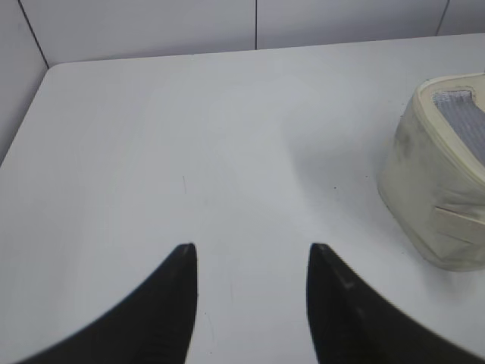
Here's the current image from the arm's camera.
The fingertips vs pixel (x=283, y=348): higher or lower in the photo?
higher
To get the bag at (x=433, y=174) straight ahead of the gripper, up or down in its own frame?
down
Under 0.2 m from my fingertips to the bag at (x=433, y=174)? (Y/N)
N
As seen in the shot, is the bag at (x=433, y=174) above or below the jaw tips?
above
